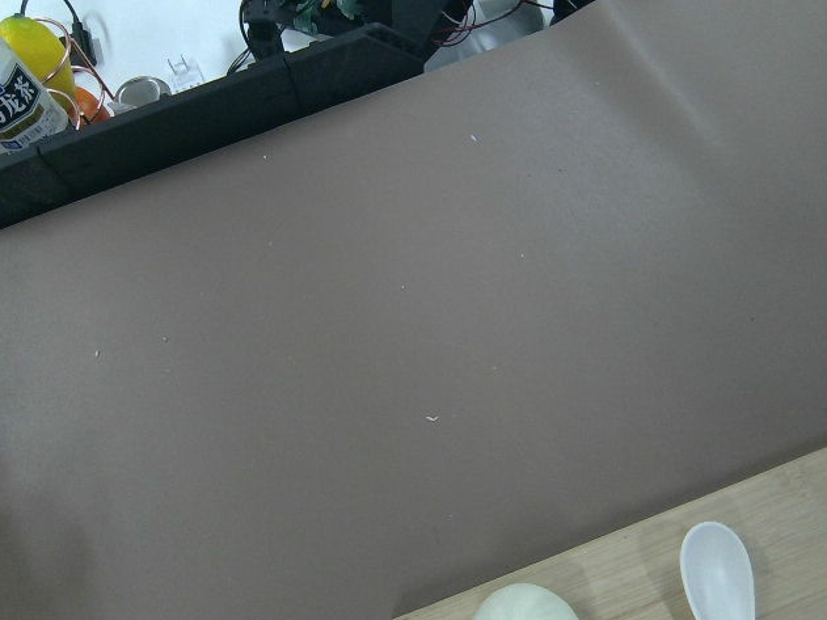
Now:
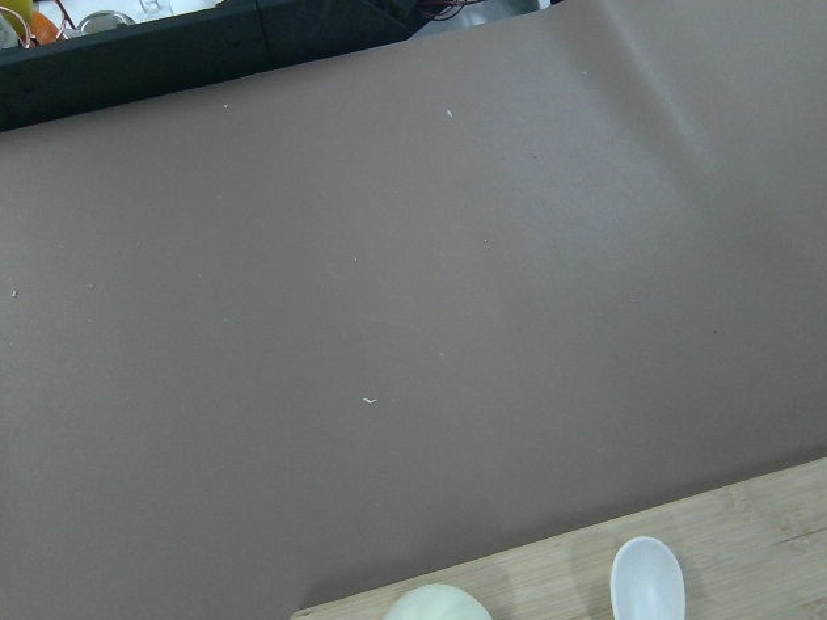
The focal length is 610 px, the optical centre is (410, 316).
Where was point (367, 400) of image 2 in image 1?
[430, 418]
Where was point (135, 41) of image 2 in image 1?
[178, 109]
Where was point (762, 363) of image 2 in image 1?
[801, 344]
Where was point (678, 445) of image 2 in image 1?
[729, 430]
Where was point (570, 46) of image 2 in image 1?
[580, 59]
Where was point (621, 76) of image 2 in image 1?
[633, 82]
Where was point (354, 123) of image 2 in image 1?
[385, 159]
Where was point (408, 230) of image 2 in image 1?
[448, 254]
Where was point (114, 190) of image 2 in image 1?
[174, 248]
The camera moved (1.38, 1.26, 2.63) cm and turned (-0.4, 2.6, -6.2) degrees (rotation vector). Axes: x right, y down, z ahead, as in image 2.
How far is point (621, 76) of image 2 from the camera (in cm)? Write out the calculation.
Same point in image 1: (633, 82)
Lens distortion: small
With the camera's turn undone = (633, 82) rotated by (0.4, -2.6, 6.2) degrees = (626, 105)
Shift in y = 105 - 76 = 29 px
Pixels from centre = 105 - 316 = -211 px
Depth = (focal length * move down - pixels from centre * move ahead) / shift = (610 * 1.26 - (-211) * 2.63) / 29 = (768.6 - (-554.93)) / 29 = 1323.53 / 29 = 45.6 cm
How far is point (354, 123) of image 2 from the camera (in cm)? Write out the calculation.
Same point in image 1: (385, 159)
Lens distortion: small
With the camera's turn undone = (385, 159) rotated by (0.4, -2.6, 6.2) degrees = (375, 151)
Shift in y = 151 - 123 = 28 px
Pixels from centre = 151 - 316 = -165 px
Depth = (focal length * move down - pixels from centre * move ahead) / shift = (610 * 1.26 - (-165) * 2.63) / 28 = (768.6 - (-433.95)) / 28 = 1202.55 / 28 = 42.9 cm
